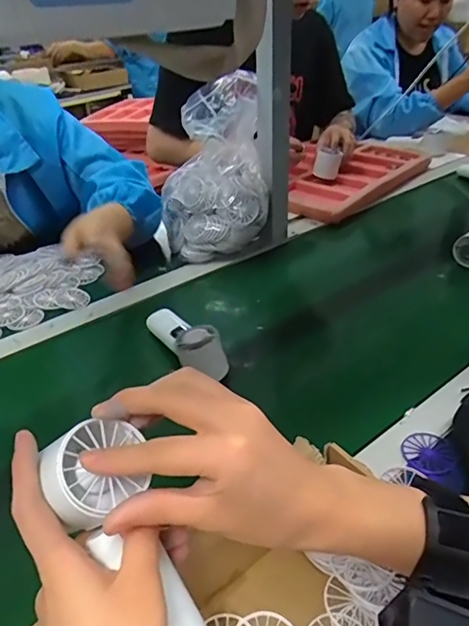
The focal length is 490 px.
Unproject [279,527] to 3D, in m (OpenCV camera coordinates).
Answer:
(0.025, 0.117, 0.268)

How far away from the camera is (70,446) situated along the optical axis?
0.263 metres

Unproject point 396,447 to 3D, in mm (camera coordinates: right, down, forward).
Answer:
(165, 136, 497)

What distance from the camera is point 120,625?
23.3 cm

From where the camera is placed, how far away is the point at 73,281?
81.1cm

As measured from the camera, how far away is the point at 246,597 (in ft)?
1.242

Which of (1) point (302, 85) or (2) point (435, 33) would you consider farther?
(2) point (435, 33)

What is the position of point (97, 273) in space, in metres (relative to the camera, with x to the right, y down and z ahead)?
(-0.233, -0.066, 0.830)

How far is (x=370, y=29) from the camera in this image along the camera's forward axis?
1408mm

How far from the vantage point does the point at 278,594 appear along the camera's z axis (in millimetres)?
378

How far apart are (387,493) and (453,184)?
1051mm

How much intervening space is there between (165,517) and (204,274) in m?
0.623

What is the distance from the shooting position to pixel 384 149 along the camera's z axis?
124.3 cm

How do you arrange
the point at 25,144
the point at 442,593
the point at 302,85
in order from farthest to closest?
the point at 302,85, the point at 25,144, the point at 442,593

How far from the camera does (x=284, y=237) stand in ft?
2.928

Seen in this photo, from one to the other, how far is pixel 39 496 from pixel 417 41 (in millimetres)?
1618

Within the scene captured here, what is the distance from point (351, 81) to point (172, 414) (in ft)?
4.846

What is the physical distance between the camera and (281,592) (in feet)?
1.245

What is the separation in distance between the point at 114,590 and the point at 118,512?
0.036m

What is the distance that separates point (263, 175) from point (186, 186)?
0.144 meters

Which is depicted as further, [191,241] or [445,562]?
[191,241]

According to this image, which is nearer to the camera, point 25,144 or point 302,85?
point 25,144

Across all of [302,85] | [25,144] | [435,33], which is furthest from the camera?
[435,33]
